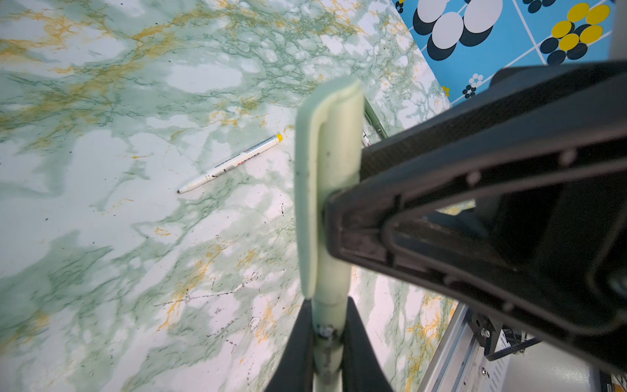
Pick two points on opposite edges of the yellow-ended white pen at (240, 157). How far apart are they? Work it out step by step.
Actual size: about 13.0 cm
Edge pixels: (177, 192), (282, 136)
Size in the image = sqrt((282 - 177)^2 + (192 - 136)^2) = 119 px
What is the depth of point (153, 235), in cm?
19.6
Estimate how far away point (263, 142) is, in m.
0.270
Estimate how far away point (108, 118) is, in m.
0.205
